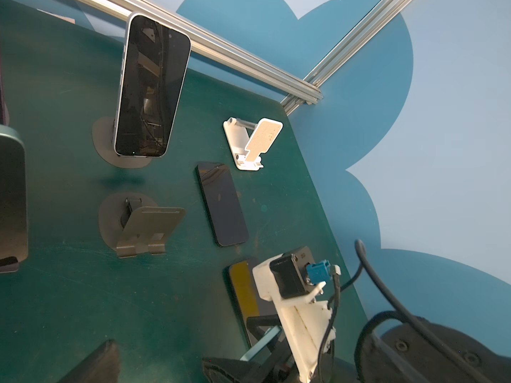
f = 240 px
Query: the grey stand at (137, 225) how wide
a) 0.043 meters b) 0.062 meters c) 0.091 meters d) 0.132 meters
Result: c
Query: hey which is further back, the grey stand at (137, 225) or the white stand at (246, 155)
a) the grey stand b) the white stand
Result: b
